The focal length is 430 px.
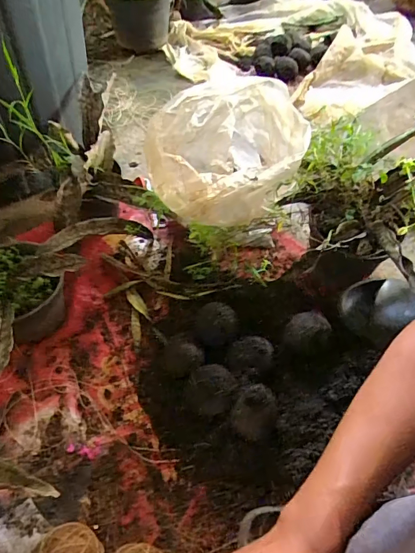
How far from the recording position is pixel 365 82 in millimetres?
1130

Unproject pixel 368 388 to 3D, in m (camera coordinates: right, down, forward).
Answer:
(0.143, 0.099, 0.386)

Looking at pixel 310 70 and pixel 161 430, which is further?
pixel 310 70

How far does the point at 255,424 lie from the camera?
1.844 feet

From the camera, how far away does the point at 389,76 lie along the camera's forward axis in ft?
3.747

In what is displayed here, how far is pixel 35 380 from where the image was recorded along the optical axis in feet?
1.985

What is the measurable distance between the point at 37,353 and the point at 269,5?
1274 millimetres

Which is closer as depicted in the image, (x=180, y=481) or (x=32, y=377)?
(x=180, y=481)

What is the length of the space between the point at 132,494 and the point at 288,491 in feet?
0.625

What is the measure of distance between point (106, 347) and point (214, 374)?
0.598ft

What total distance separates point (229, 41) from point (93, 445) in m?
1.154

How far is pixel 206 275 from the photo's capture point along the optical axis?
698 mm

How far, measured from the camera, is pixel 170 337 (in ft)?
2.018

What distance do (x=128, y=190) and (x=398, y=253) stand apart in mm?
423

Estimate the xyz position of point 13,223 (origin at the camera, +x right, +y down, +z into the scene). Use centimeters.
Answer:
(-36.6, -10.0, 80.4)

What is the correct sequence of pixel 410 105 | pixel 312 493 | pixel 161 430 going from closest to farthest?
pixel 312 493
pixel 161 430
pixel 410 105

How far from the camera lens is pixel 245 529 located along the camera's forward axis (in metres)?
0.483

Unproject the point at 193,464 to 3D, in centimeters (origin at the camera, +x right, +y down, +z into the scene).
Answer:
(-1.7, 23.8, 54.7)

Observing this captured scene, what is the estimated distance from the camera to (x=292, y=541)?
33.4 cm

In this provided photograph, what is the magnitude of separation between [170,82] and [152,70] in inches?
3.03

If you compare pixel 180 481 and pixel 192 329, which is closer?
pixel 180 481

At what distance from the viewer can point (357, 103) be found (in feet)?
3.449

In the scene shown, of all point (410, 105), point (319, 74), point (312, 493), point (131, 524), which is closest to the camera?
point (312, 493)
